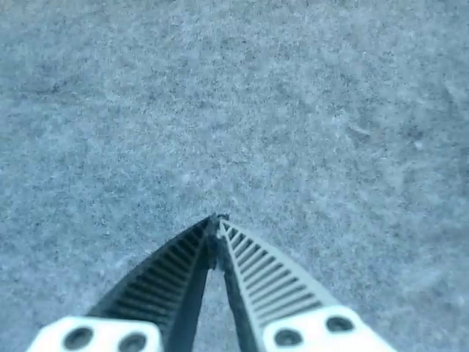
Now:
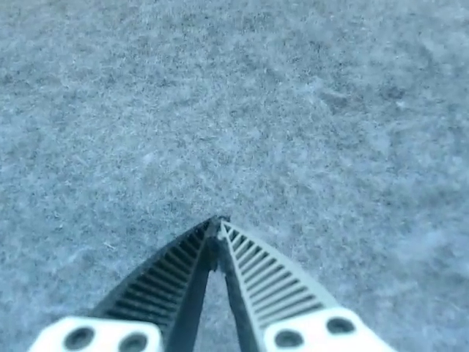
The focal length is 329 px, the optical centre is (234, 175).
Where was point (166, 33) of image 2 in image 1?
[206, 54]
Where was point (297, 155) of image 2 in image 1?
[320, 185]
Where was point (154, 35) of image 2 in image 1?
[194, 56]
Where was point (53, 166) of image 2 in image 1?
[99, 176]
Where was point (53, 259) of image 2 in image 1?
[101, 261]
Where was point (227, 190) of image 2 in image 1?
[255, 212]
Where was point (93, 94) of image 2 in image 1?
[135, 110]
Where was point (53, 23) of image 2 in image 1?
[96, 33]
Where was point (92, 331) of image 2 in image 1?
on the gripper
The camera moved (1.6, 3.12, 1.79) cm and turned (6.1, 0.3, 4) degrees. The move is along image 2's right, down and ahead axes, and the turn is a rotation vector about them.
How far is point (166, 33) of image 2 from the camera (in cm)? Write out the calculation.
Match in image 1: (206, 54)
Lens distortion: small
Corrected for the turn = (206, 54) rotated by (-6.1, -0.3, -4) degrees = (198, 95)
Shift in y = 95 − 33 = 62 px
Pixels from centre = 95 − 175 = -80 px
Depth = (focal length × move down − pixels from centre × move ahead) / shift = (329 × 3.12 − (-80) × 1.79) / 62 = (1026.48 − (-143.2)) / 62 = 1169.68 / 62 = 18.9 cm
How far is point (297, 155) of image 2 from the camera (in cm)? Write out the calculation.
Match in image 1: (320, 185)
Lens distortion: small
Corrected for the turn = (320, 185) rotated by (-6.1, -0.3, -4) degrees = (321, 214)
Shift in y = 214 − 155 = 59 px
Pixels from centre = 214 − 175 = 39 px
Depth = (focal length × move down − pixels from centre × move ahead) / shift = (329 × 3.12 − 39 × 1.79) / 59 = (1026.48 − 69.81) / 59 = 956.67 / 59 = 16.2 cm
